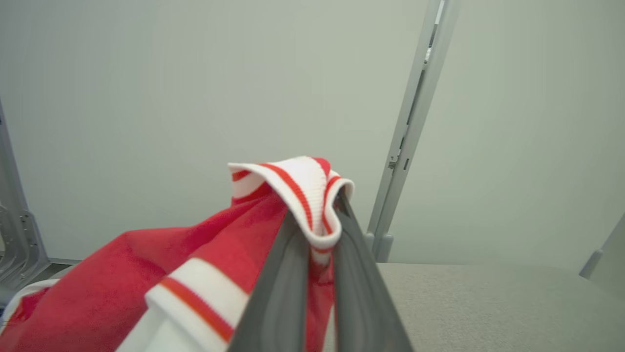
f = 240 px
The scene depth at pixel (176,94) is 52.5 cm.
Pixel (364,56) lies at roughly 54.9 cm from the camera.
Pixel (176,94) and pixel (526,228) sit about 115.6 cm from each other.
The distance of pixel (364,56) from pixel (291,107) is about 20.6 cm.
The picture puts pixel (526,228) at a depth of 80.3 cm.
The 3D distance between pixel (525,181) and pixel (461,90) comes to 40.1 cm.
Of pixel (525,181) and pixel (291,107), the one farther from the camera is pixel (525,181).
